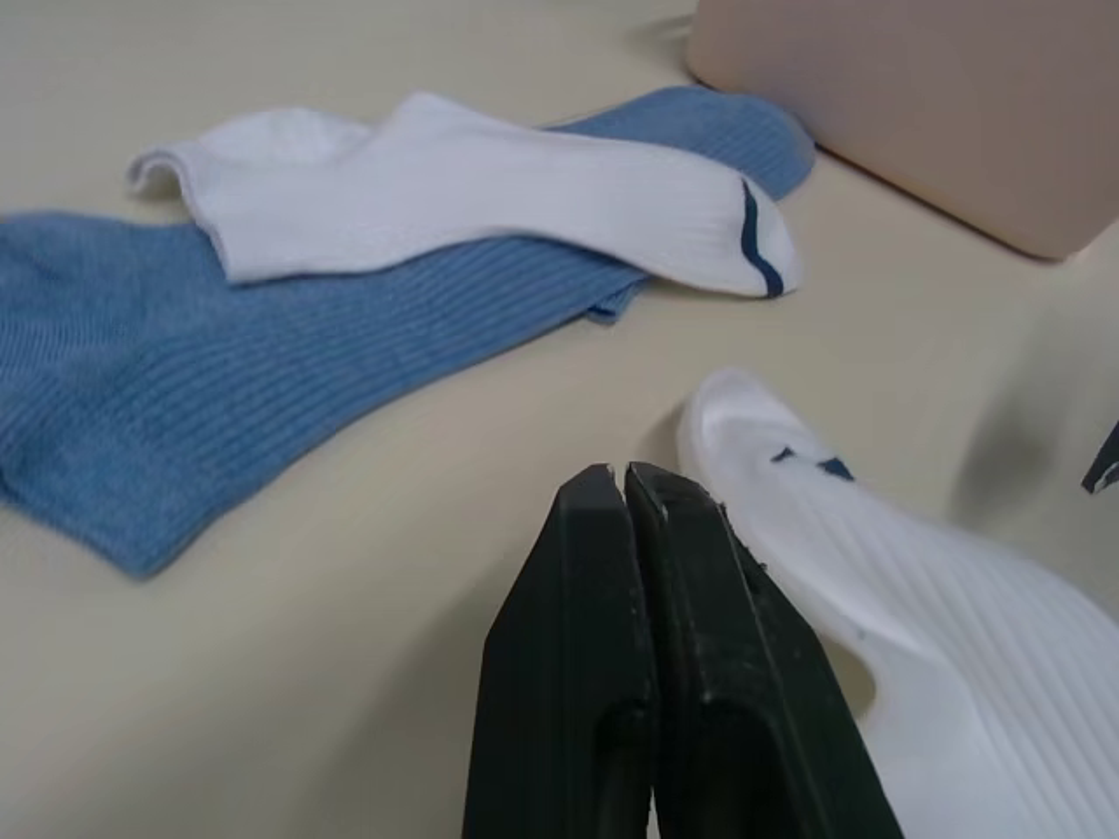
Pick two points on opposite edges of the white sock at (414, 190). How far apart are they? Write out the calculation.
True span ≈ 19.9 cm
Edge pixels: (129, 183), (769, 199)
Span in the image = sqrt((769 - 129)^2 + (199 - 183)^2) = 640 px
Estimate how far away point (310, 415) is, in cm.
15.0
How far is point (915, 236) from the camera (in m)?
0.297
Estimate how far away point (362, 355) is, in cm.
16.5
